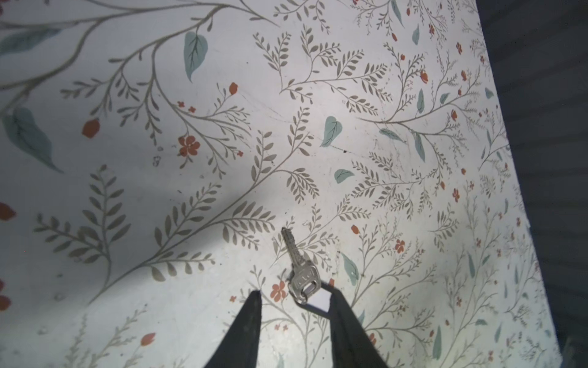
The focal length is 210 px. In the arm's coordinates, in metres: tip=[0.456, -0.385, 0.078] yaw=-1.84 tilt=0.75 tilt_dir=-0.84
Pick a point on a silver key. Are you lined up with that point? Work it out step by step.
Silver key: pixel (305, 282)
Going straight down, the gripper lands at: (254, 273)
Gap right in the image ≈ 0.041 m
Gap up in the image ≈ -0.012 m
Image right, in the arm's axes = (cos(yaw), sin(yaw)) = (cos(-1.84), sin(-1.84)) = (-0.266, -0.964)
Image up, in the arm's axes = (-sin(yaw), cos(yaw)) = (0.964, -0.266)
Move = gap right × image right + gap up × image up = 0.041 × (-0.266, -0.964) + (-0.012) × (0.964, -0.266) = (-0.022, -0.036) m
New position = tip + move = (0.456, -0.385) + (-0.022, -0.036) = (0.434, -0.421) m
Length of the move = √((-0.022)² + (-0.036)²) = 0.042 m
Lined up (within 0.02 m)? 0.042 ≥ 0.02, so no
